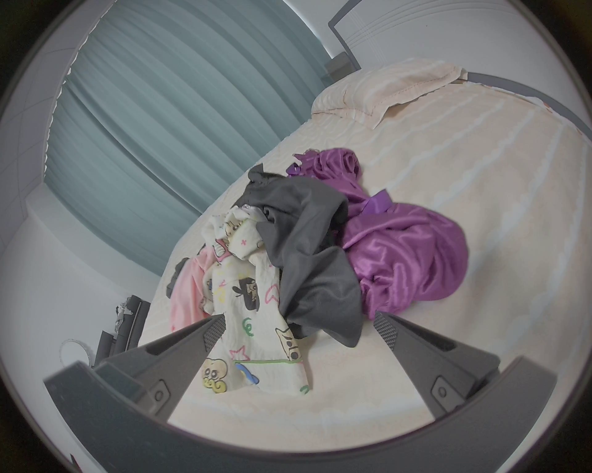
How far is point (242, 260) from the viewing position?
0.20 meters

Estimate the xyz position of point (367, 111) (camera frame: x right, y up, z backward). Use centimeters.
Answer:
(18.7, 32.4, -32.4)

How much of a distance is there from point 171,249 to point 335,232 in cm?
228.9

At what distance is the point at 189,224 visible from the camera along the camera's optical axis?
1.55 m

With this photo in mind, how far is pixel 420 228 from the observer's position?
0.346 ft

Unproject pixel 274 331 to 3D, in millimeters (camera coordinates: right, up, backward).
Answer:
(-20, -93, -142)

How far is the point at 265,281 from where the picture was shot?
17.3 centimetres

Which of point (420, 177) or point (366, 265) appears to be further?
point (420, 177)

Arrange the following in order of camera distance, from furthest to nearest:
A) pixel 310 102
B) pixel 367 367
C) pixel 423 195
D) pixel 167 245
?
pixel 167 245 → pixel 310 102 → pixel 423 195 → pixel 367 367

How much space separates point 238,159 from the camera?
3.996 feet

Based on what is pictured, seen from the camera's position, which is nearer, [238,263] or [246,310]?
[246,310]

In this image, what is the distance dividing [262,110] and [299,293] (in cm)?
135.0

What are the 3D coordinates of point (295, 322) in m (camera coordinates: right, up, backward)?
(0.000, -0.078, -0.135)

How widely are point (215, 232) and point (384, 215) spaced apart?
23.2 centimetres

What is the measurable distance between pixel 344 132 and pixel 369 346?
48.4cm

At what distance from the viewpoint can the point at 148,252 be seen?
5.652 ft

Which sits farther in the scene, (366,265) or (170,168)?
(170,168)

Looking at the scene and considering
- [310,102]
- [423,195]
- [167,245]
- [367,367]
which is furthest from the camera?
[167,245]

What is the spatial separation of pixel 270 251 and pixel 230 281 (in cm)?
6.7

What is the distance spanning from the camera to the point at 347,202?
0.14 metres

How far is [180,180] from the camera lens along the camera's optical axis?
1.22 metres

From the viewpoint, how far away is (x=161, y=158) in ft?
3.42

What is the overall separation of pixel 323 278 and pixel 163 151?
163.9cm
